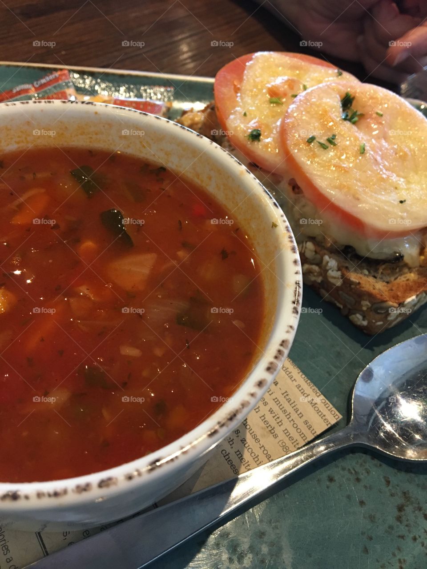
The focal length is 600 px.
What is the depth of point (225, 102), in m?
0.27
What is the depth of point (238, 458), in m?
0.20
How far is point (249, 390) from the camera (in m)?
0.16
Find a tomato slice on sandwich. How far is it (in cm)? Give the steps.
Position in the image: (265, 99)
Edges: (231, 142), (302, 55)
Span in pixels = sqrt((302 - 231)^2 + (142 - 55)^2) = 112 px
Real span ≈ 5.0 cm
Depth = focal length * real span / span in pixels = 600 * 5.0 / 112 = 26.8 cm
